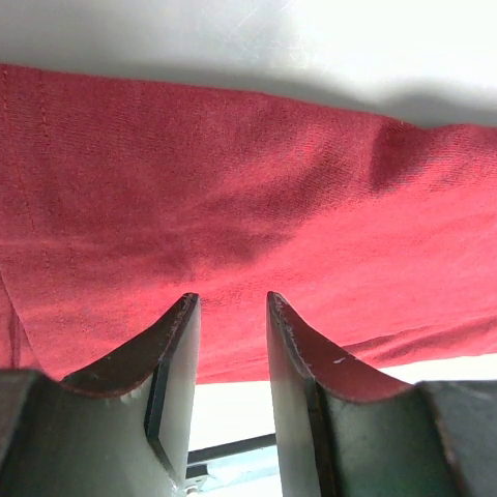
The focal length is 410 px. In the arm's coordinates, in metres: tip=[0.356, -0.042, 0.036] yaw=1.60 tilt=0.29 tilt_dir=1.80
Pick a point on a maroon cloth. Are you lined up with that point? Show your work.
Maroon cloth: at (116, 196)
Where the gripper would land: (223, 279)
Offset right in the image ≈ -0.030 m
Offset up in the image ≈ 0.054 m
Image right, in the arm's axes = (cos(yaw), sin(yaw)) = (cos(1.60), sin(1.60)) = (-0.029, 1.000)
Image up, in the arm's axes = (-sin(yaw), cos(yaw)) = (-1.000, -0.029)
Move = offset right × image right + offset up × image up = -0.030 × (-0.029, 1.000) + 0.054 × (-1.000, -0.029) = (-0.053, -0.032) m
Goal = tip + move = (0.356, -0.042) + (-0.053, -0.032) = (0.303, -0.074) m
Length of the move = √((-0.053)² + (-0.032)²) = 0.062 m
Lined up (within 0.02 m)? 0.062 ≥ 0.02, so no
